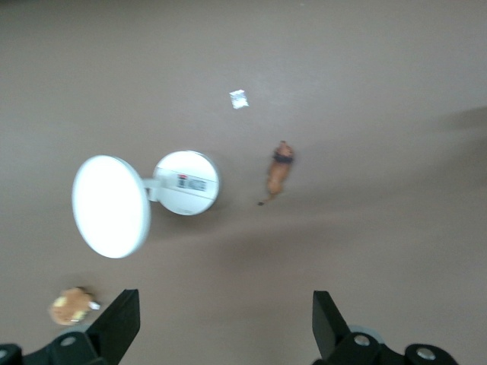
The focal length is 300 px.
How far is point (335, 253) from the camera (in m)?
0.568
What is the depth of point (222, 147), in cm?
54.9
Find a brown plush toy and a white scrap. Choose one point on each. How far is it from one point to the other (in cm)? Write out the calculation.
Brown plush toy: pixel (71, 306), depth: about 58.3 cm
White scrap: pixel (237, 99), depth: about 53.4 cm
Offset in the image plane: about 51.9 cm
Depth offset = 58.3 - 53.4 = 4.9 cm
Distance = sqrt(offset in the image plane^2 + depth offset^2) = sqrt(51.9^2 + 4.9^2) = 52.1 cm
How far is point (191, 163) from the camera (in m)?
0.524
